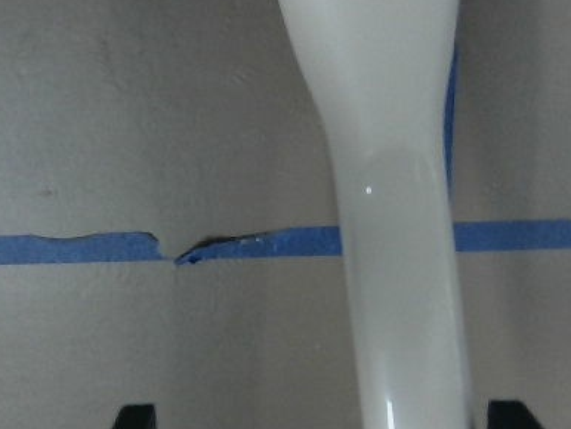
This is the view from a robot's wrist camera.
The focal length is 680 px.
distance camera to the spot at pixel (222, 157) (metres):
0.200
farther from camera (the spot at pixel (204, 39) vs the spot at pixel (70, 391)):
spot at pixel (70, 391)
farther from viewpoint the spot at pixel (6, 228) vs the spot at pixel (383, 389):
spot at pixel (6, 228)
